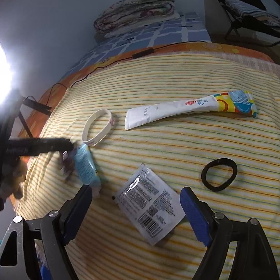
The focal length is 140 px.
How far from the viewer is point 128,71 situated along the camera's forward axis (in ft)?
0.981

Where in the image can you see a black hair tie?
[219, 174]

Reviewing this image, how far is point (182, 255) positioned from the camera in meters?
0.095

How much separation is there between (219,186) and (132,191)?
9.9cm

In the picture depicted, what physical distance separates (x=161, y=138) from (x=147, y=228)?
110 mm

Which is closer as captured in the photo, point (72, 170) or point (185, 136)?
point (185, 136)

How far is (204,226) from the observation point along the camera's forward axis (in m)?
0.065

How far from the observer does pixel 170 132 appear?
0.176 meters

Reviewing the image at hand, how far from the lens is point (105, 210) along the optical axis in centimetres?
15.2

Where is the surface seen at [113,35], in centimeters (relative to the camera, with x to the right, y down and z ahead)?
(-21.7, -93.3, 94.8)

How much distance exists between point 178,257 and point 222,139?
0.142 meters

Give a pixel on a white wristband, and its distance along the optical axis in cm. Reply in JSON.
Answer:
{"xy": [99, 127], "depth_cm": 23.3}

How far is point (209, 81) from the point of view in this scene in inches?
7.83

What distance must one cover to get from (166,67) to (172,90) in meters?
0.081

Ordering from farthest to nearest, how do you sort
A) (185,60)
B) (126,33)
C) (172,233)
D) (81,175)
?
1. (126,33)
2. (185,60)
3. (81,175)
4. (172,233)

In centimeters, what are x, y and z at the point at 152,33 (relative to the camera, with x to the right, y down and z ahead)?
(7.3, -58.5, 58.7)

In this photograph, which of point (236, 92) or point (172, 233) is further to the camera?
point (236, 92)

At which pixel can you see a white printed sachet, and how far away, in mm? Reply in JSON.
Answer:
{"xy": [148, 206], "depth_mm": 136}

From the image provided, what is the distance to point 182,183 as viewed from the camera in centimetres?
13.8

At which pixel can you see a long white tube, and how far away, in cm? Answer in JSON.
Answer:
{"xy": [188, 108], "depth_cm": 16.2}

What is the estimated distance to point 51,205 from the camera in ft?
0.618
